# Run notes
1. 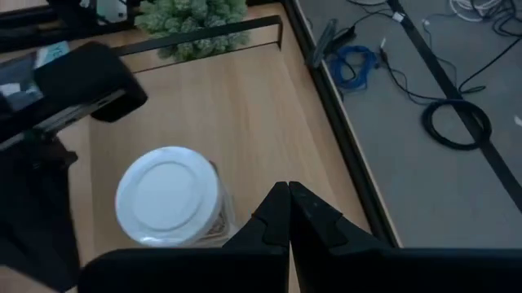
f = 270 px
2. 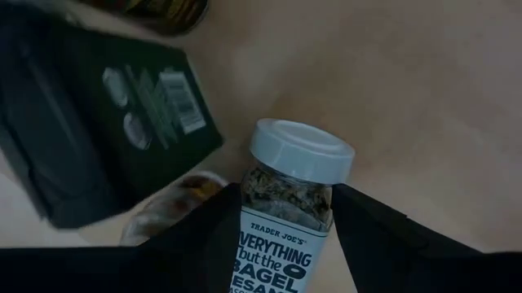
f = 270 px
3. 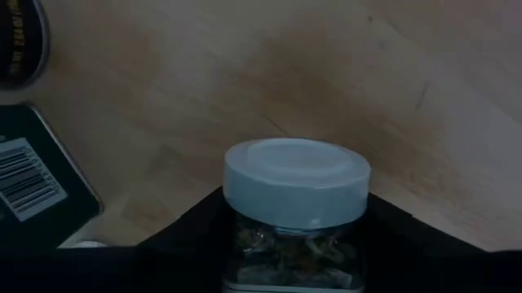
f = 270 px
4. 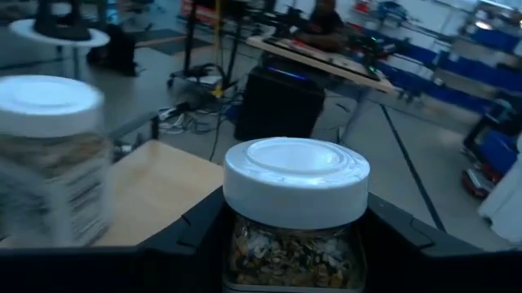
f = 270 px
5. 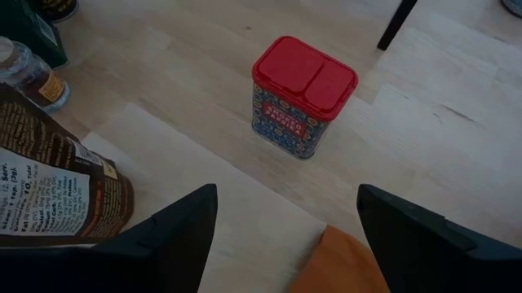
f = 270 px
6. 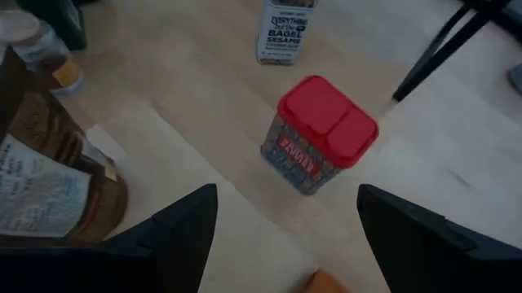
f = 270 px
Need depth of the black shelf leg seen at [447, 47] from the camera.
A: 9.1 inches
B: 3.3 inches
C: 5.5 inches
A
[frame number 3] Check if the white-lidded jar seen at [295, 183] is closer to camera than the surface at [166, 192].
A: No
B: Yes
B
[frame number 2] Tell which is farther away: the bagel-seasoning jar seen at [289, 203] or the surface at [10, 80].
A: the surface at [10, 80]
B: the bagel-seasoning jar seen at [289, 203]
B
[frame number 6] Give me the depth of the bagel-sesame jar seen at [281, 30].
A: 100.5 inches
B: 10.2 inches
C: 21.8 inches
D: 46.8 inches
B
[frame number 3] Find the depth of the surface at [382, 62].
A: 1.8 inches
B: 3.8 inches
B
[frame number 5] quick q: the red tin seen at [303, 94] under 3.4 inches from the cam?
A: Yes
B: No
B
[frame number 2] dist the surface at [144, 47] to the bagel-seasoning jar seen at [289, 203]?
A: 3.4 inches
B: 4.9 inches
A
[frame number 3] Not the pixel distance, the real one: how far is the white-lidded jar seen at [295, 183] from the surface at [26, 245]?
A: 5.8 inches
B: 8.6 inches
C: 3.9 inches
C
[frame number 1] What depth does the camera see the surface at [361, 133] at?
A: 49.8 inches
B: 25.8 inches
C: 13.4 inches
A
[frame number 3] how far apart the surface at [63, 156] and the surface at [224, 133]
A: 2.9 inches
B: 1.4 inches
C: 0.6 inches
A
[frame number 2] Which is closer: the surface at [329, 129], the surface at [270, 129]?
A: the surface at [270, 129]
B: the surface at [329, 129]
A
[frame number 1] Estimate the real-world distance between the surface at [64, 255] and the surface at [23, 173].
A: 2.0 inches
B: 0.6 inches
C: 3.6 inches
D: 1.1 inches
A
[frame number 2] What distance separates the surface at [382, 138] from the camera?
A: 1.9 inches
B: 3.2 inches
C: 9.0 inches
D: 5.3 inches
D
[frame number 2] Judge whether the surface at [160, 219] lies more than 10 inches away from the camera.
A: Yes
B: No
B
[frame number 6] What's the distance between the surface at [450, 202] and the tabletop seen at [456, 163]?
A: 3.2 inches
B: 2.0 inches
B
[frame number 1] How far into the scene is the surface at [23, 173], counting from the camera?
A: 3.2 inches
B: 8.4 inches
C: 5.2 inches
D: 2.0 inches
C
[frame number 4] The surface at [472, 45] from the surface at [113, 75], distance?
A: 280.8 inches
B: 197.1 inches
B
